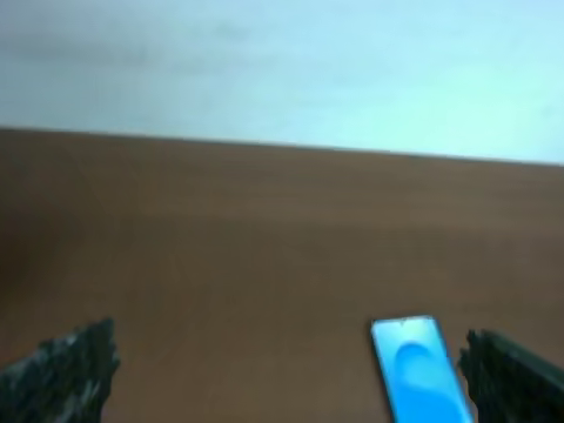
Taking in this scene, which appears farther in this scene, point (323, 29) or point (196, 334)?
point (323, 29)

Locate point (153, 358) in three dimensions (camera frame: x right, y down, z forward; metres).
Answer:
(-0.128, 0.147, 0.382)

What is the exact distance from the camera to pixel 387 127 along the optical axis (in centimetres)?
56.8

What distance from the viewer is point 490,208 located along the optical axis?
542mm

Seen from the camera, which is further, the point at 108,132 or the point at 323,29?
the point at 108,132

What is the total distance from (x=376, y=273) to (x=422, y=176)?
19.7cm

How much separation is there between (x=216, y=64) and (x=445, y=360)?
44.3 centimetres

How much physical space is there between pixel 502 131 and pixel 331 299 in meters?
0.382

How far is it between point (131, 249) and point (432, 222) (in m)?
0.394

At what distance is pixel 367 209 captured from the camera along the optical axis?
52.5cm

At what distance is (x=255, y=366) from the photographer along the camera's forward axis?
383 mm

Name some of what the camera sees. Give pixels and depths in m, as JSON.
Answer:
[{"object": "phone", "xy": [420, 367], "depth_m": 0.384}]

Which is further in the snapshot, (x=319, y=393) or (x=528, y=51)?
(x=528, y=51)

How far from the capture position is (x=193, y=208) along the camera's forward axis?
1.664 ft

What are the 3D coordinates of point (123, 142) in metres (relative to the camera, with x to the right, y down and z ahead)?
(-0.236, -0.103, 0.579)

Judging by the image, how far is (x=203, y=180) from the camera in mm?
541

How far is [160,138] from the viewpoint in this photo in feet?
1.935

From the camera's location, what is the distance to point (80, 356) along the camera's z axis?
0.271ft
